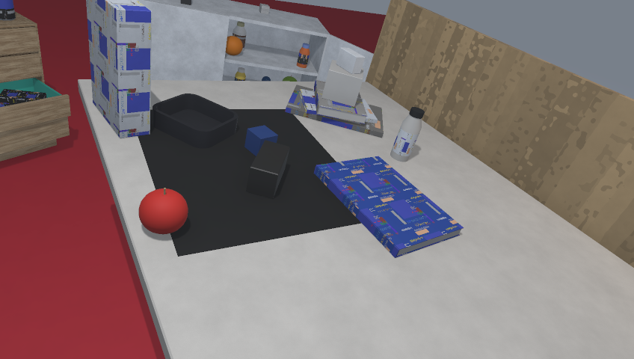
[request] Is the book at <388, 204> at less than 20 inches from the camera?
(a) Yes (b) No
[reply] (b) No
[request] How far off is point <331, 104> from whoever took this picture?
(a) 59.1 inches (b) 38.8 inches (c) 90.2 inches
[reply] (b) 38.8 inches
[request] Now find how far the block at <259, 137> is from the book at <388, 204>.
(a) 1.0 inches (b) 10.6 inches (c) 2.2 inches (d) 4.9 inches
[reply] (b) 10.6 inches
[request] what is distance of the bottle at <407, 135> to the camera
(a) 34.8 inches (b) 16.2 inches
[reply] (a) 34.8 inches
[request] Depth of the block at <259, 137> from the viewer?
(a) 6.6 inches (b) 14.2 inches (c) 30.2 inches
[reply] (c) 30.2 inches
